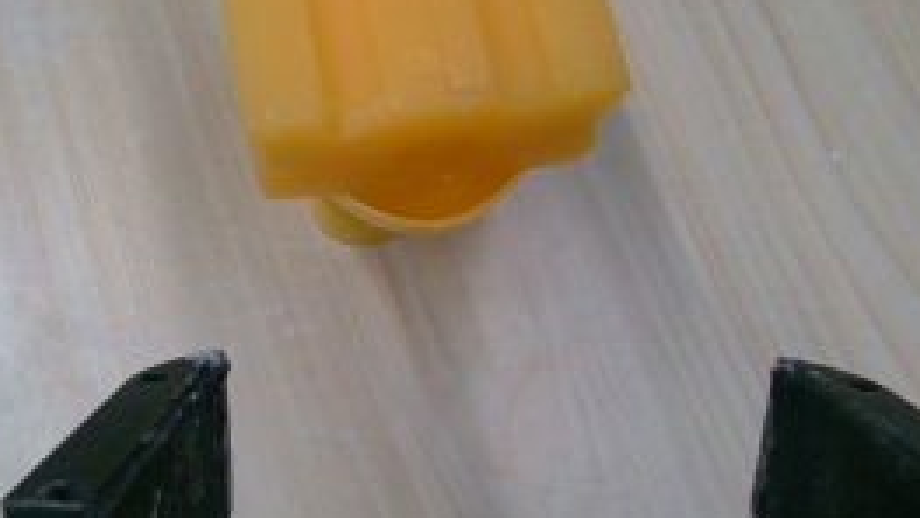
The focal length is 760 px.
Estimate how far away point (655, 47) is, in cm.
24.2
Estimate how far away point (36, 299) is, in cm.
20.6
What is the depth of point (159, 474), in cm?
7.6
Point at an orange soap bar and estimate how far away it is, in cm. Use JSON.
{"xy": [432, 75], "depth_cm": 13.5}
